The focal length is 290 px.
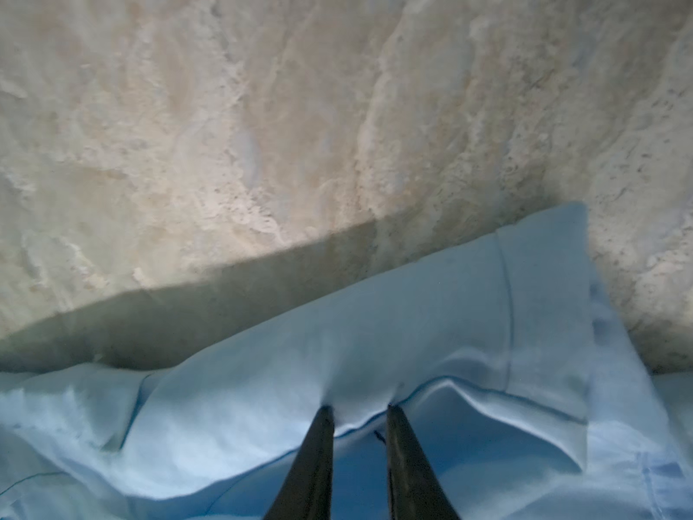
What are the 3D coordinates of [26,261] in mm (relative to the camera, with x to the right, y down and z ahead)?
(-177, 1, 169)

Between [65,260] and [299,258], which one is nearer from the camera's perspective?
[299,258]

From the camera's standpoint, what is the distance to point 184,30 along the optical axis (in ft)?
0.326

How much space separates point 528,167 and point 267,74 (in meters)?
0.088

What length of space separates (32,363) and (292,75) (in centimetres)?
26.1

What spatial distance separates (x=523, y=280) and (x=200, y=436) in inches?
4.71

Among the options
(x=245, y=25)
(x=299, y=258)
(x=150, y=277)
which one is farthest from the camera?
(x=150, y=277)

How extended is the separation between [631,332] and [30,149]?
0.835 ft

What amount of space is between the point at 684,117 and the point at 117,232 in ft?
0.693

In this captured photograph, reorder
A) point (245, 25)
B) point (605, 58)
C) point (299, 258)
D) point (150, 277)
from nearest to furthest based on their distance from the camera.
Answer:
1. point (605, 58)
2. point (245, 25)
3. point (299, 258)
4. point (150, 277)

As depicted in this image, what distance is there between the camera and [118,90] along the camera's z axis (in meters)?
0.114

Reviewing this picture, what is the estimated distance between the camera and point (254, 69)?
9.8 centimetres

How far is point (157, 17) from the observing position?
0.100m

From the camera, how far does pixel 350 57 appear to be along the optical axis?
8.9 centimetres

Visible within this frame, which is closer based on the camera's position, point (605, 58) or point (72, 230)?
point (605, 58)

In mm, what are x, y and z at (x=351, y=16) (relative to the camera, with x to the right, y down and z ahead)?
(2, -67, 85)

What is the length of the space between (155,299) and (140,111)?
8.4cm

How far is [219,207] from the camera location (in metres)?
0.123

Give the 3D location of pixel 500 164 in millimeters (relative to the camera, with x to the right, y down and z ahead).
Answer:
(48, -28, 89)

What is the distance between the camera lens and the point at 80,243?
153 millimetres

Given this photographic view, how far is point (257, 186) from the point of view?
0.114 meters

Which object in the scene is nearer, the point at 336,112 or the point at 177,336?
the point at 336,112

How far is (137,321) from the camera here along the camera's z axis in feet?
0.540
